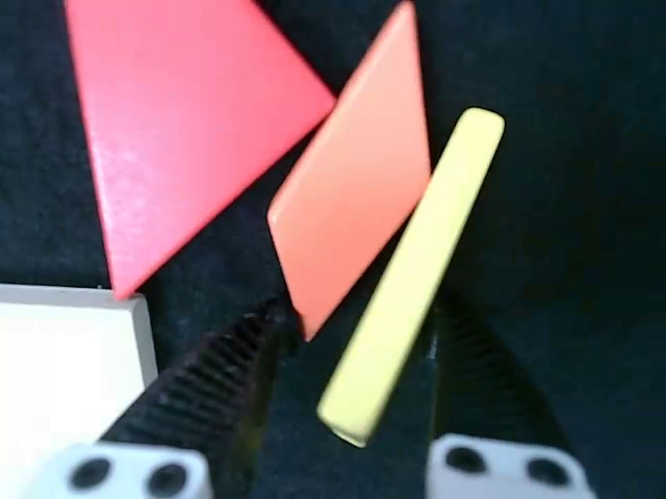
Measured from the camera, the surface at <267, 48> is 9 cm away.
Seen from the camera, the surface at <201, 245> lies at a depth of 11 cm.
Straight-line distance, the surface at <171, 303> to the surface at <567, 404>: 11 cm.
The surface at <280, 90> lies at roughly 9 cm from the camera.
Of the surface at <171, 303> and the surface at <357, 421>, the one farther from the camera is the surface at <171, 303>.
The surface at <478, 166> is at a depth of 10 cm.
